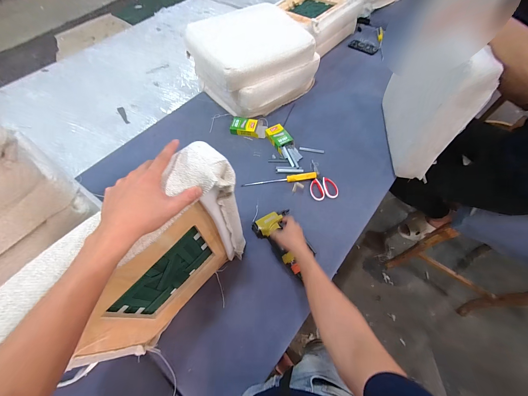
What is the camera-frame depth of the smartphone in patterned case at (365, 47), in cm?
132.7
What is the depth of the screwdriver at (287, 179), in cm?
87.7
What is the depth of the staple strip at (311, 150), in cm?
94.8
